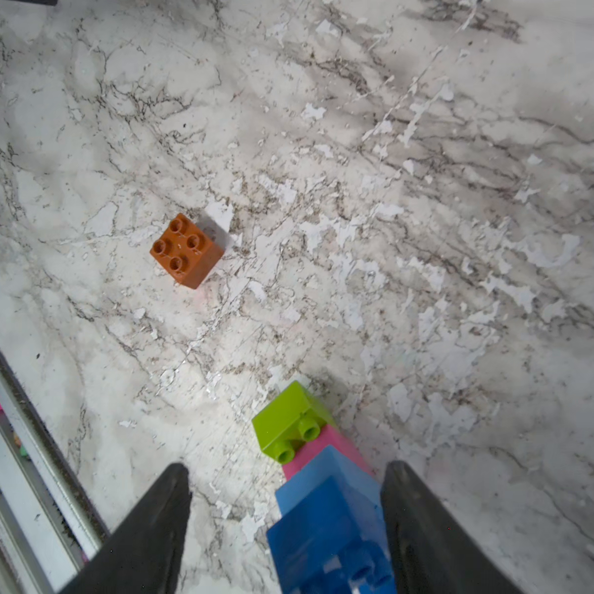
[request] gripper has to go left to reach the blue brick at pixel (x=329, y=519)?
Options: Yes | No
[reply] No
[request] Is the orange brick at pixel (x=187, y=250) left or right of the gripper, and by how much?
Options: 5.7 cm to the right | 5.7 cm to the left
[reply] 5.7 cm to the left
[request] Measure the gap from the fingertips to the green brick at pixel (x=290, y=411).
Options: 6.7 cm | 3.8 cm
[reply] 6.7 cm
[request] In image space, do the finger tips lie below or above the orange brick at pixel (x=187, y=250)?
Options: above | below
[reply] below
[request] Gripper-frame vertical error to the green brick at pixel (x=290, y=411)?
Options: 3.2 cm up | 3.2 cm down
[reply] 3.2 cm down
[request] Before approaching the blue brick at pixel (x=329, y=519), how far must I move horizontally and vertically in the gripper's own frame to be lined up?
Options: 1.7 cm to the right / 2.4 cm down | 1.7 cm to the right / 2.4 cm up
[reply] 1.7 cm to the right / 2.4 cm down
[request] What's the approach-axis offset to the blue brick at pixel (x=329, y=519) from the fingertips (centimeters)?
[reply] 0.5 cm.
